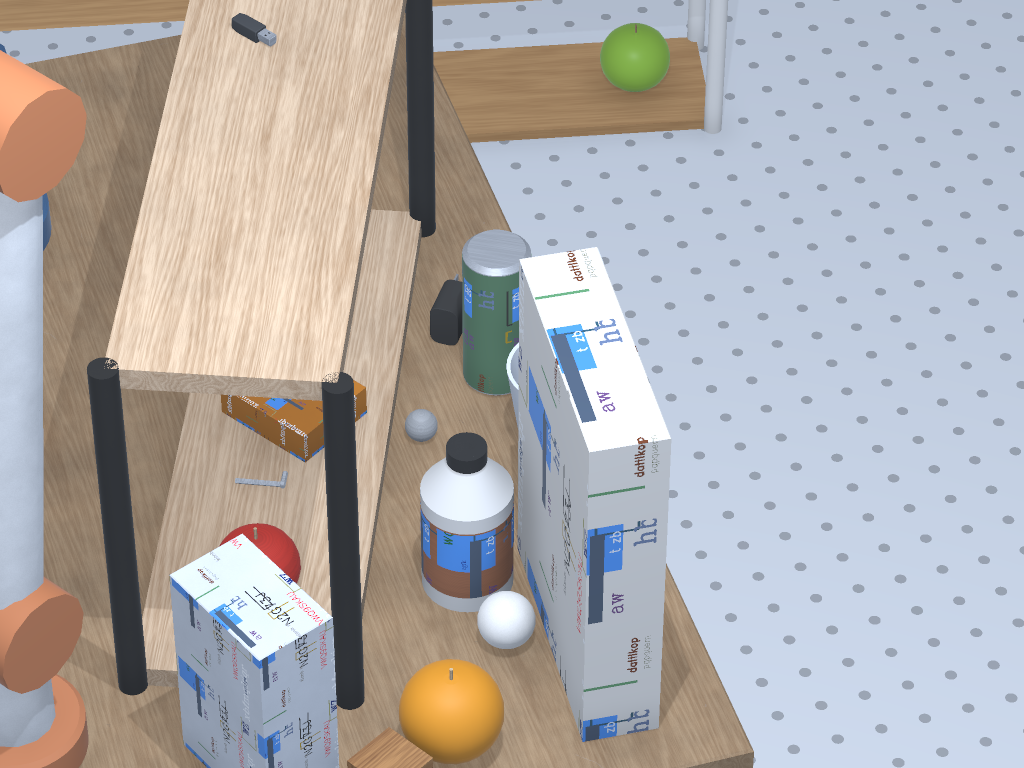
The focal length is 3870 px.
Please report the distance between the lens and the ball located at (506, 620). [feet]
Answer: ~9.2 ft.
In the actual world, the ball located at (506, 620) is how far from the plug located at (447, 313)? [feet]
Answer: ~1.1 ft.
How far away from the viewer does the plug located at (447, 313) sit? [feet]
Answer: ~10.0 ft.
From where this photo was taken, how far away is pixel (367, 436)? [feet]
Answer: ~9.8 ft.
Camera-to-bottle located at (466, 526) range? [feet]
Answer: ~9.2 ft.
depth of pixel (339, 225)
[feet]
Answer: ~8.9 ft.
